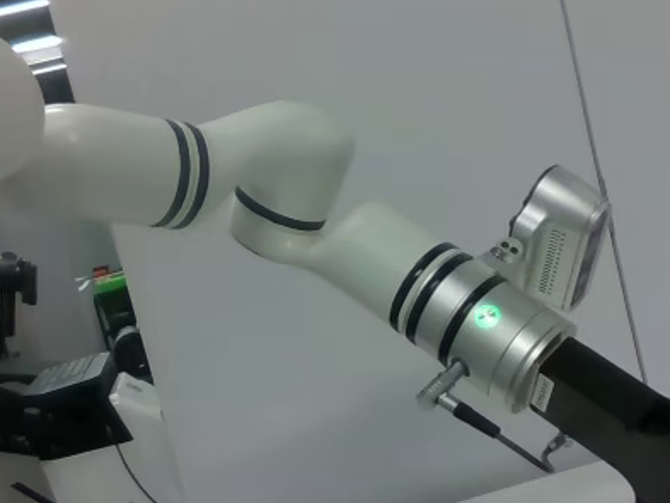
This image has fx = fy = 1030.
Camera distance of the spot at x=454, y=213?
About 83.1 centimeters
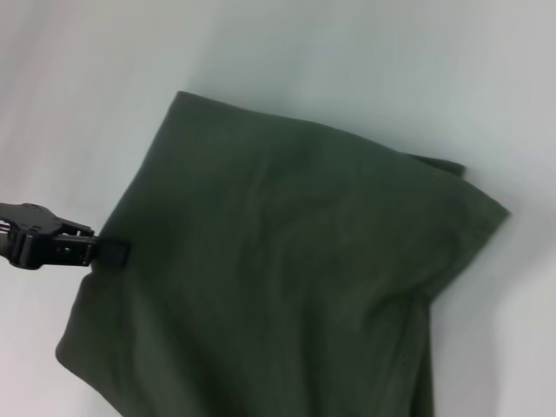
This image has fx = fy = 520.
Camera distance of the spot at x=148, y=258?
About 39.7 centimeters
